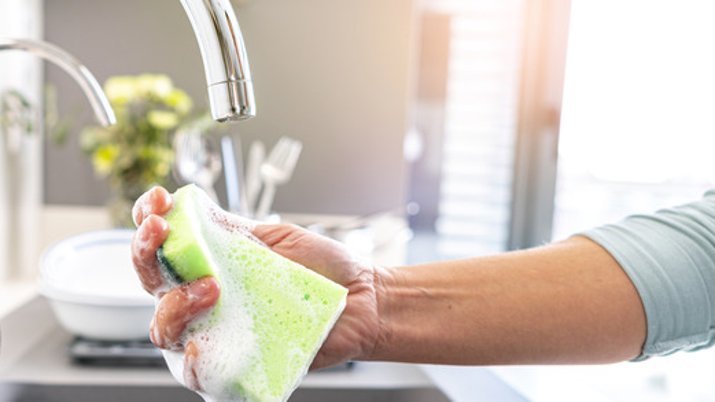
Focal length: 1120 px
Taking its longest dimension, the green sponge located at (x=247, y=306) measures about 114 millimetres.
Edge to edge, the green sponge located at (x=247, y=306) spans 72 millimetres.
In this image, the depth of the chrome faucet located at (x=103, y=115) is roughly 715 millimetres.
